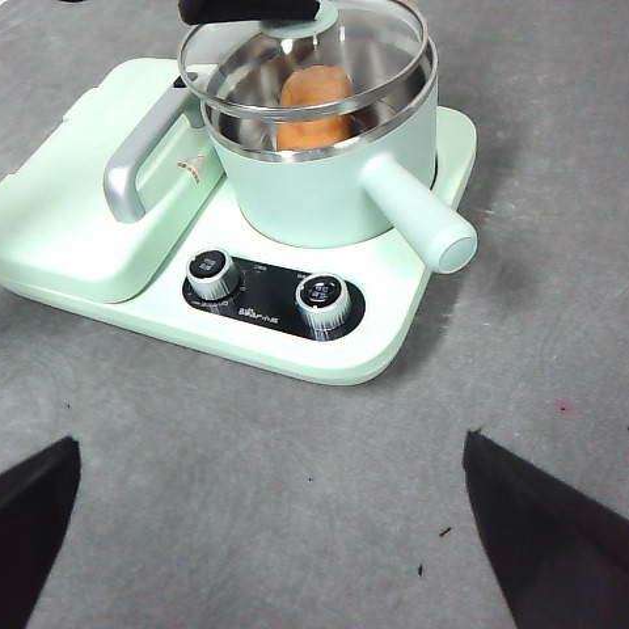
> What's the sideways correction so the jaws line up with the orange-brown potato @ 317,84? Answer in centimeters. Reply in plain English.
To line the gripper up with the orange-brown potato @ 317,84, it needs to move 3 centimeters to the right.
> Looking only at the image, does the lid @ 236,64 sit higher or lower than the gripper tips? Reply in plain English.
In the image, the lid @ 236,64 appears higher than the gripper tips.
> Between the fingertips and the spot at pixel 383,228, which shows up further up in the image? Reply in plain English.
In the image, the spot at pixel 383,228 appears further up.
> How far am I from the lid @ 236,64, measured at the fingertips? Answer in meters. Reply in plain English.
Measured at the fingertips, my distance to the lid @ 236,64 is 0.32 meters.
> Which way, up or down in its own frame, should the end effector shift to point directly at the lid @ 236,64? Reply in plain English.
In the gripper's own frame, pointing straight at the lid @ 236,64 requires the gripper to move up.
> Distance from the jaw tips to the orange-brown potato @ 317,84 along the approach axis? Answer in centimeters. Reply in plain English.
The remaining forward travel before the fingers are even with the orange-brown potato @ 317,84 is 30 centimeters.
